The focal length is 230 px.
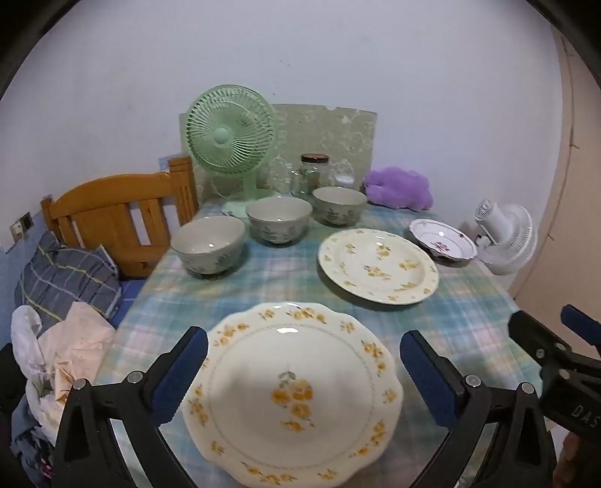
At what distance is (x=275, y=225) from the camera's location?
38.6 cm

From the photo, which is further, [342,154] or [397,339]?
[342,154]

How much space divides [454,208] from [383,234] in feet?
1.81

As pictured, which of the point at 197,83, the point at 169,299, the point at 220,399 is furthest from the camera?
the point at 197,83

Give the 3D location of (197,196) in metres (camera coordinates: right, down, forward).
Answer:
(-0.352, -0.217, 0.687)

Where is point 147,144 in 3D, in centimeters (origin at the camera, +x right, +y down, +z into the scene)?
(-51.3, -38.8, 56.2)

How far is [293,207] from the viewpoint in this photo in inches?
18.70

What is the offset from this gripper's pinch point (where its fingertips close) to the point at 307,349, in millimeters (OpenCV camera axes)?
(5, 66, 123)

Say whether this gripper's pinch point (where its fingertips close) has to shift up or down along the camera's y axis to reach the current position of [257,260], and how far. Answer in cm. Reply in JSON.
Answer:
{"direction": "up", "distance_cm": 3.8}

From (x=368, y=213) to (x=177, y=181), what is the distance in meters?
0.58

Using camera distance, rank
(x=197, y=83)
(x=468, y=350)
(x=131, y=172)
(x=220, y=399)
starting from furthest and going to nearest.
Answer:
(x=131, y=172)
(x=197, y=83)
(x=468, y=350)
(x=220, y=399)

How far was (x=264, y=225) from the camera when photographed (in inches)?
15.36

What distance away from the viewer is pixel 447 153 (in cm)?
62.1

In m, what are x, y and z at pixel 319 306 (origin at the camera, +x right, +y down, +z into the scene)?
(0.019, 0.053, 0.275)

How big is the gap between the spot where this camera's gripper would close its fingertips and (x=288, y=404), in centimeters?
13.1

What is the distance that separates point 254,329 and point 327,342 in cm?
8.8

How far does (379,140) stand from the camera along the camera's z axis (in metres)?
0.61

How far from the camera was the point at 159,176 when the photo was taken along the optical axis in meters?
0.60

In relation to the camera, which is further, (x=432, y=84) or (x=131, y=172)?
(x=131, y=172)

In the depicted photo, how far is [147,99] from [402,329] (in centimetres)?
90.1

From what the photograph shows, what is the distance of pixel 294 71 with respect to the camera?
484 millimetres

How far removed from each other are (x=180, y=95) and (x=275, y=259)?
0.60 metres

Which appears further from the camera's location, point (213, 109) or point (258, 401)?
point (213, 109)

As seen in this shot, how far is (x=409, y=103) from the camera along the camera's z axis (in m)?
0.53

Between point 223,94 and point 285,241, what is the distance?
33.5cm

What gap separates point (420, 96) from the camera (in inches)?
20.18

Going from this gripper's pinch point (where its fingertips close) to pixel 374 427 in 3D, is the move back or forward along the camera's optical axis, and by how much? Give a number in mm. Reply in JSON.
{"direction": "forward", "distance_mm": 33}
